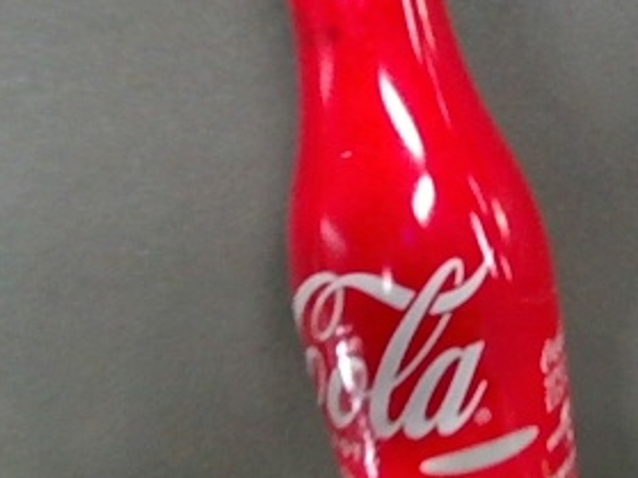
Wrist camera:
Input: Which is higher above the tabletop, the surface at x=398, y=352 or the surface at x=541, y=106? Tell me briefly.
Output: The surface at x=398, y=352 is higher.
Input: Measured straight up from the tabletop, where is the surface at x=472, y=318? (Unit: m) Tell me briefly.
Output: It's 0.048 meters up.
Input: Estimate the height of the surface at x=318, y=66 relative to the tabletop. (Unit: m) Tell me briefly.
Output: Its height is 0.035 meters.
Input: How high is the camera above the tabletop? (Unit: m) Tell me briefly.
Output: The camera is at 0.189 meters.
